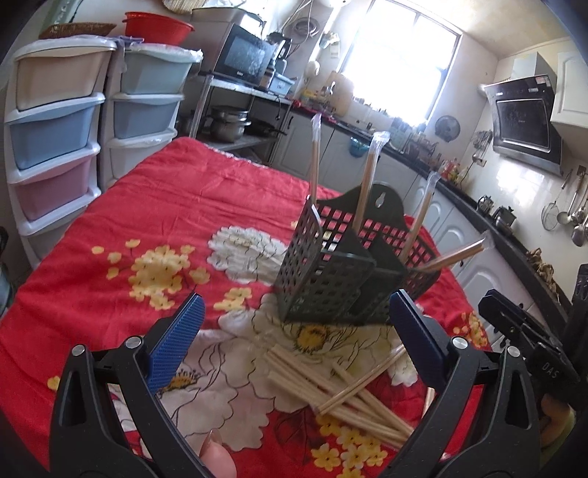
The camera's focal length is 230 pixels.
How far is pixel column 283, row 207 beyond pixel column 434, row 352 as seen from the camera? A rough figure will do. Say it as you would aloud.
Thirty-nine centimetres.

Depth estimate for pixel column 357, row 326, please. A rough figure will do. Say it as you would aloud.
Twenty-five centimetres.

What's the distance from my viewpoint to pixel column 309, row 77? A rough figure will do. Say it as you would aloud.
One hundred ninety-four centimetres.

What's the camera's distance to pixel column 354, row 307? A rough figure will do. Say it as you would aloud.
Twenty-six centimetres.

Depth of pixel column 260, row 173 from the viewer? A rough figure will do. Say it as you would aloud.
Fifty-seven centimetres.

